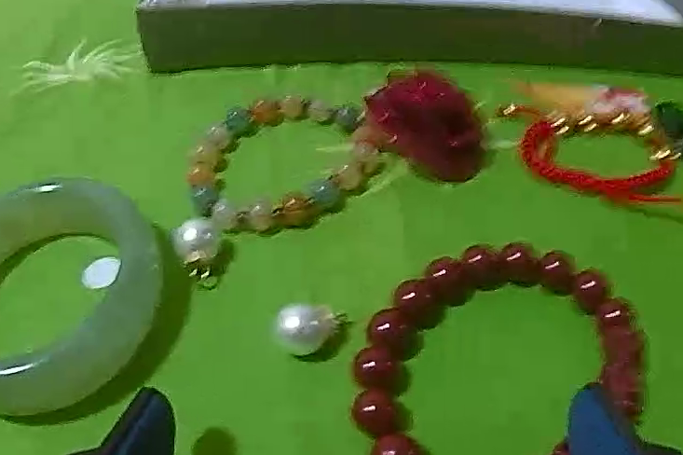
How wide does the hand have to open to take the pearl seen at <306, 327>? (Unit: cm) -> 1.4
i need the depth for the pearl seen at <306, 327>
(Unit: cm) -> 14.1
